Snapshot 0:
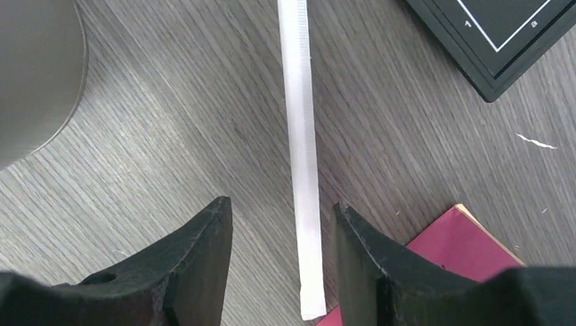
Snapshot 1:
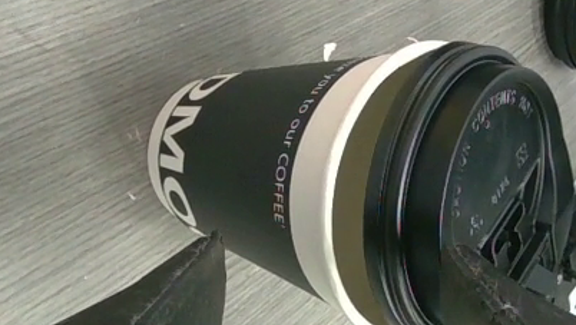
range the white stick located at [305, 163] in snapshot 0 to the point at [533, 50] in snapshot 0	10.6 cm
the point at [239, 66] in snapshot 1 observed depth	26.1 cm
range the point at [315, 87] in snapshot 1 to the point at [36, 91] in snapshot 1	9.8 cm
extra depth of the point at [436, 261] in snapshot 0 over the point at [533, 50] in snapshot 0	2.5 cm
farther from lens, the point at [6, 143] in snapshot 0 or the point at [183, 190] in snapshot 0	The point at [183, 190] in snapshot 0
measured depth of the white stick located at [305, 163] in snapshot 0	16.7 cm
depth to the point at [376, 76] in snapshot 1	15.2 cm
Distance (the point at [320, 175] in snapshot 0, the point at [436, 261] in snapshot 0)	6.8 cm
